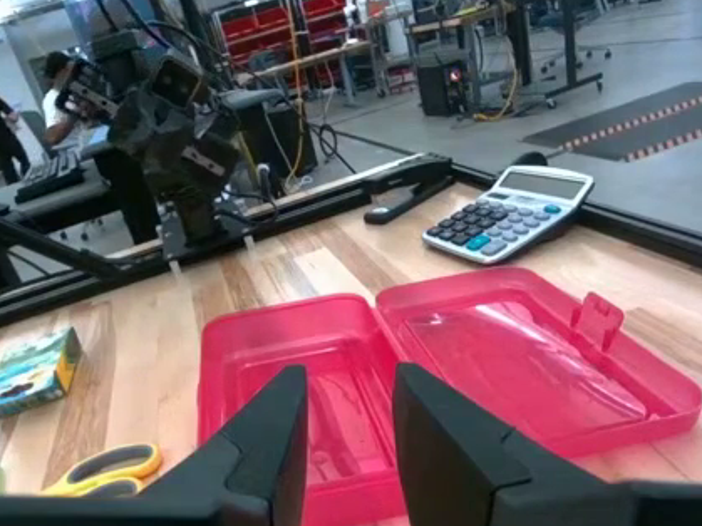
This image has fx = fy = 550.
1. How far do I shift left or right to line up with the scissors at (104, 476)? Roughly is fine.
For the scissors at (104, 476): 13 centimetres to the left.
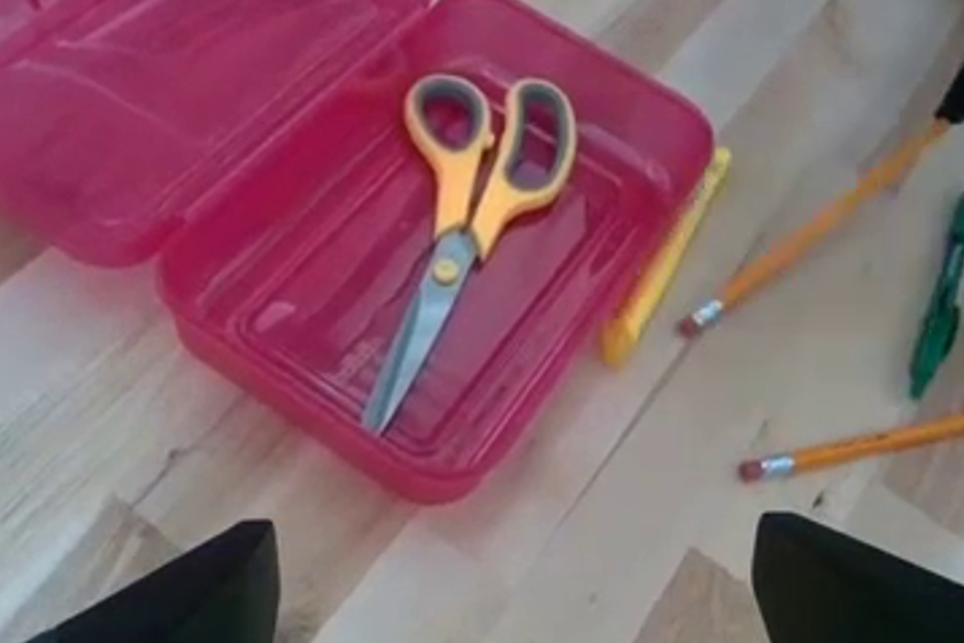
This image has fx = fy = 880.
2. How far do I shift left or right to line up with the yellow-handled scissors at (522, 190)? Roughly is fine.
For the yellow-handled scissors at (522, 190): 3 centimetres to the right.
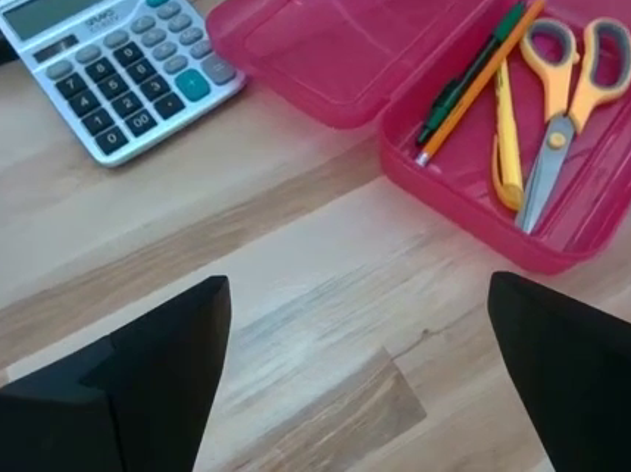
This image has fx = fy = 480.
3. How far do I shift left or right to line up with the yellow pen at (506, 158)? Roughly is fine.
For the yellow pen at (506, 158): 11 centimetres to the right.
